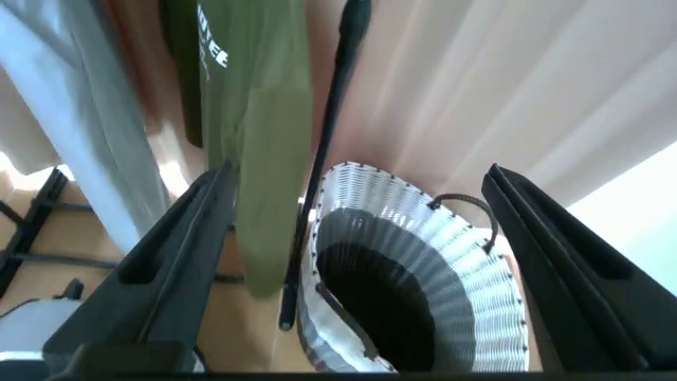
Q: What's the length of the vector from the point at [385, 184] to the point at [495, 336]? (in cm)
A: about 36.6 cm
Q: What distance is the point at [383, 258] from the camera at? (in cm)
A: about 97.3 cm
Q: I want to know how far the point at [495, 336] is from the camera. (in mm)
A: about 631 mm
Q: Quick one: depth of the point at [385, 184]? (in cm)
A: about 78.1 cm
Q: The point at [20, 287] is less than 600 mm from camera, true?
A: no
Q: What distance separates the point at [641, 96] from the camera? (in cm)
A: about 68.5 cm
